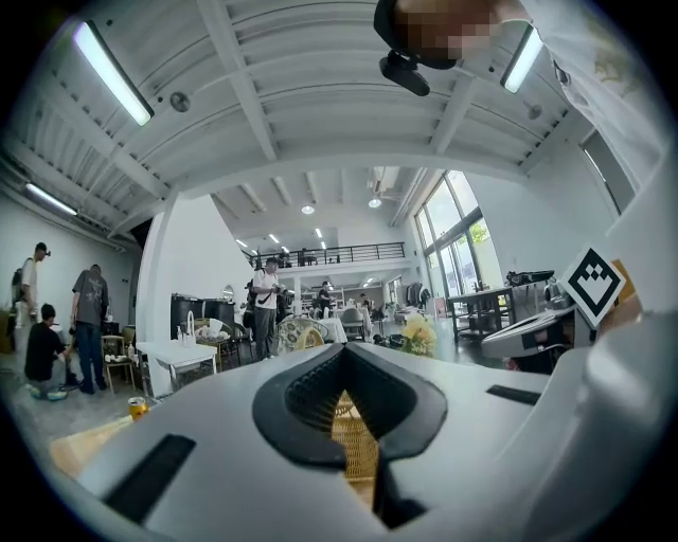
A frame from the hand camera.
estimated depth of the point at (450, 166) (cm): 156.8
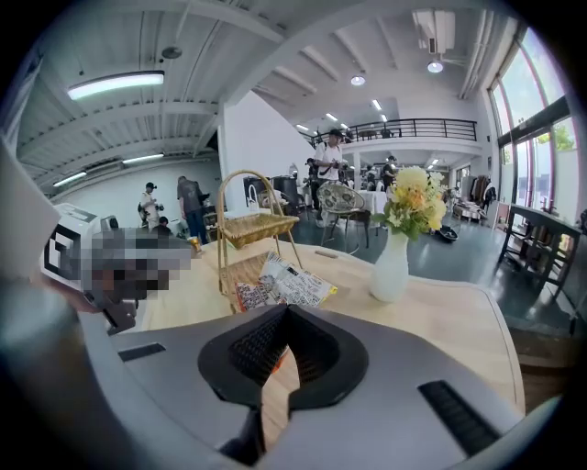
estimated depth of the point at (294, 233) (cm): 230.5
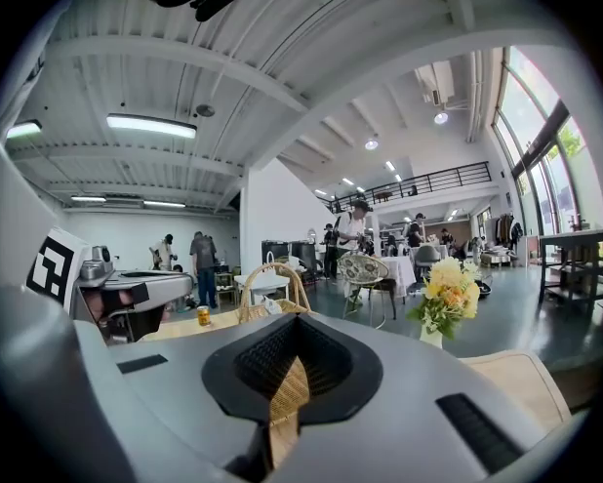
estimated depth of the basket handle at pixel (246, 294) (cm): 27.9
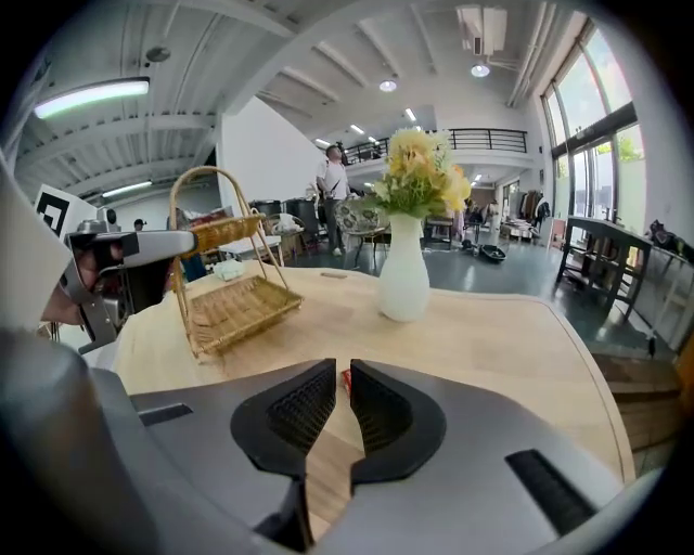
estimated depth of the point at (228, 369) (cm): 21.7
